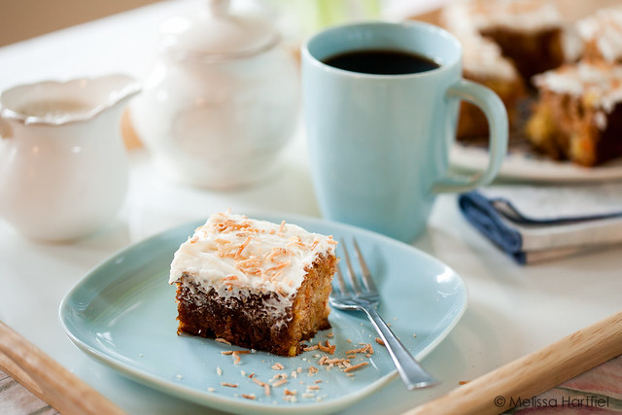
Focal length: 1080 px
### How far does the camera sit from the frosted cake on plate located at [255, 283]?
19.5 inches

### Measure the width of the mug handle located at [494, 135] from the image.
1.6 inches

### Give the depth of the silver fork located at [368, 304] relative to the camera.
20.9 inches

